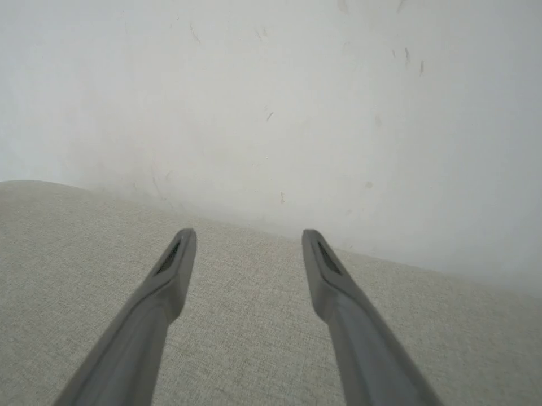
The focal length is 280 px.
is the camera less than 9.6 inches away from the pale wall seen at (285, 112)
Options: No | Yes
No
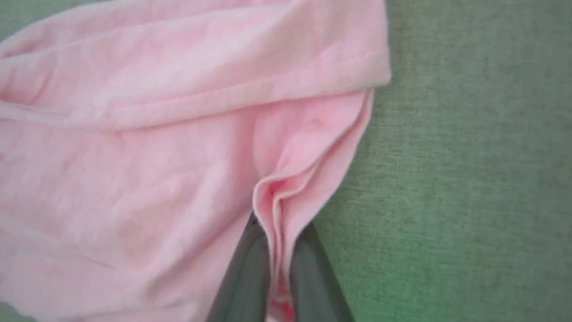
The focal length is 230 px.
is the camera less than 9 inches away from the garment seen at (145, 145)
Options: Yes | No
Yes
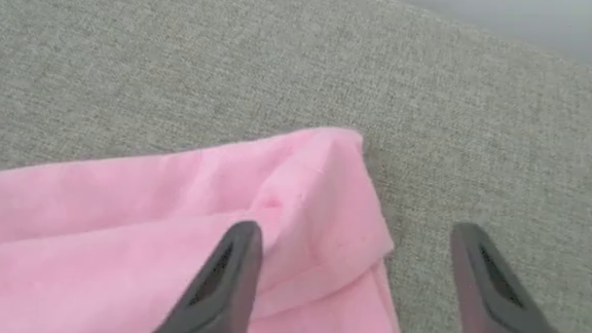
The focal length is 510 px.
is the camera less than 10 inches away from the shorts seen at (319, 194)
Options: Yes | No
Yes
